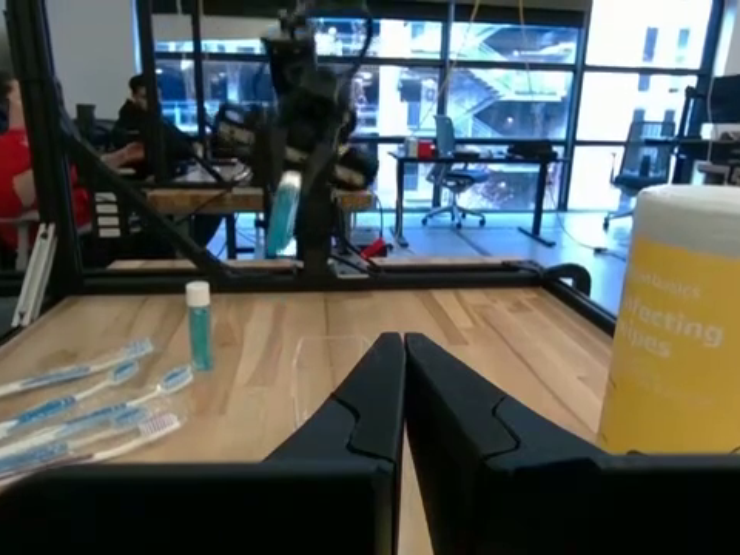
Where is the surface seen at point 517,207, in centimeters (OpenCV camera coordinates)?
(139.8, -66.7, 477.4)

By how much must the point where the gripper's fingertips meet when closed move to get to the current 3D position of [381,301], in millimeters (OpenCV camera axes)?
(7, 16, 608)

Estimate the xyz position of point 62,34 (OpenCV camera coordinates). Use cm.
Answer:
(-214.2, -169.0, 341.6)

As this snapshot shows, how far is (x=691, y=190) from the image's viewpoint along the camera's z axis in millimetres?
314

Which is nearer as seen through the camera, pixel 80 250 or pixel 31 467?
pixel 31 467

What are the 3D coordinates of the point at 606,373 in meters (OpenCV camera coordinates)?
(0.252, 0.102, 0.535)

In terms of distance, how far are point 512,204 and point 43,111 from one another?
4.516 metres

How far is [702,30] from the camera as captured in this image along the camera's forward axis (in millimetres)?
4753

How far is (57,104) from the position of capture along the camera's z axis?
25.31 inches

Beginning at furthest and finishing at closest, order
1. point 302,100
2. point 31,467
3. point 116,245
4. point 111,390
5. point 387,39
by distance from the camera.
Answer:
point 387,39, point 116,245, point 302,100, point 111,390, point 31,467

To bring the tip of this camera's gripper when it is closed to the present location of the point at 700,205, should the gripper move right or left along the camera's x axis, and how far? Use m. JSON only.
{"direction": "right", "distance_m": 0.177}

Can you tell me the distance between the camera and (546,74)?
4708mm

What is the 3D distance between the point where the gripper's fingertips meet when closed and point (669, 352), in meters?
0.265

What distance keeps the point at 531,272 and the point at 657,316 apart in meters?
0.497

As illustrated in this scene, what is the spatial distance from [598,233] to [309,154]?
4.528m

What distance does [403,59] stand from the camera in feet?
14.795

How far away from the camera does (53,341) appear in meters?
0.571

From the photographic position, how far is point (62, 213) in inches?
26.62

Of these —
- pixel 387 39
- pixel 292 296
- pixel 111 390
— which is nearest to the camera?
pixel 111 390

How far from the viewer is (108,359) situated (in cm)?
53.1

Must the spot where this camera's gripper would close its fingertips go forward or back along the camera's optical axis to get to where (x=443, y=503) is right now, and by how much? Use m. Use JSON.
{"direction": "back", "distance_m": 0.031}

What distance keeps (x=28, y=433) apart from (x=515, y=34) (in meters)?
5.067

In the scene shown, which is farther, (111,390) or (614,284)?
(614,284)

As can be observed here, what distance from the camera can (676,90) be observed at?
4.840 meters

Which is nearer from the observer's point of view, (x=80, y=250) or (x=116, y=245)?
(x=80, y=250)

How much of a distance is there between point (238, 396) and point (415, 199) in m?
4.329

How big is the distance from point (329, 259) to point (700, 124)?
401.2 cm
